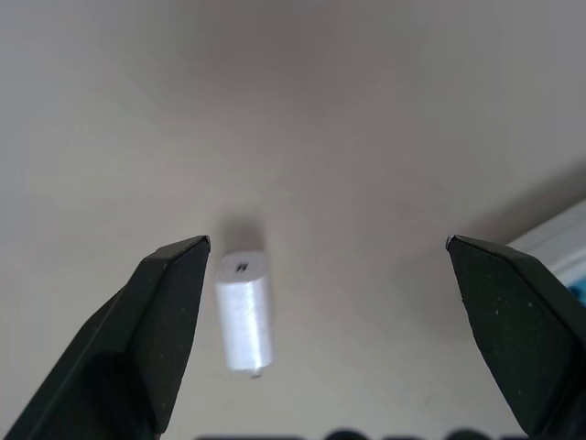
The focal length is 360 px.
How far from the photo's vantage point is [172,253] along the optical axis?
0.08 metres

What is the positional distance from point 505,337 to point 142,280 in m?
0.08

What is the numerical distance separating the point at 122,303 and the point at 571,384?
79 millimetres

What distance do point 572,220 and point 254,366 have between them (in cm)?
17.1

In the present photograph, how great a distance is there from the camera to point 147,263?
7.5 cm

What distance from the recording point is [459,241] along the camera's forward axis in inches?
3.83

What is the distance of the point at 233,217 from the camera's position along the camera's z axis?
0.602 ft

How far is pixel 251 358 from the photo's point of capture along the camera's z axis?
174 mm

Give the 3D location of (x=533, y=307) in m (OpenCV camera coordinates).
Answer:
(0.045, 0.016, 0.067)

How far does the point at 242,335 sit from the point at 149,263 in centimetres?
10.6

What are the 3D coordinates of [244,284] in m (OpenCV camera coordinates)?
(-0.022, 0.029, 0.163)

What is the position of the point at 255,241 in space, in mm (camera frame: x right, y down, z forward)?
(-20, 11, 189)

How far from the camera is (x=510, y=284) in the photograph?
0.07 m

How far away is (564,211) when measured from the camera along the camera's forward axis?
18.9cm

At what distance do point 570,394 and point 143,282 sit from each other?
3.09 inches

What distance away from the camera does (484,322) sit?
0.09 m

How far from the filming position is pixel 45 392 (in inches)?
2.18
